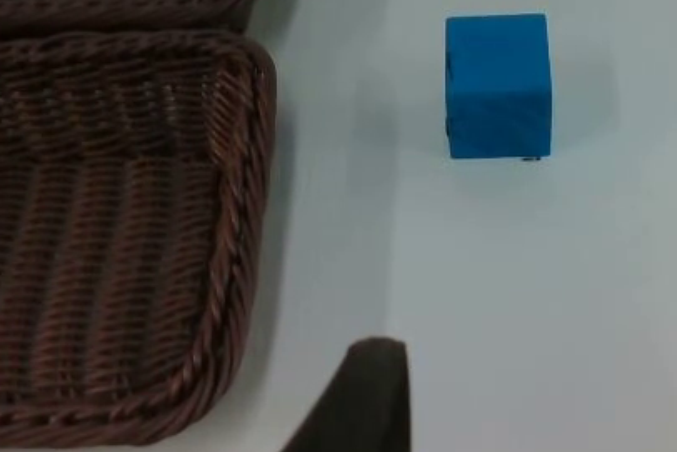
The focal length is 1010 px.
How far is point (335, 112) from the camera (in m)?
0.513
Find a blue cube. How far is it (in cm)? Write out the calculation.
Location: (499, 85)
Edge pixels: (499, 15), (499, 157)
Size in pixels = 157 − 15 = 142 px
Physical size ≈ 6.7 cm
Depth = focal length × physical size ÷ size in pixels = 1010 × 6.7 ÷ 142 = 47.7 cm
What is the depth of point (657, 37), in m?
0.531
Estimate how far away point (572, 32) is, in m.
0.538
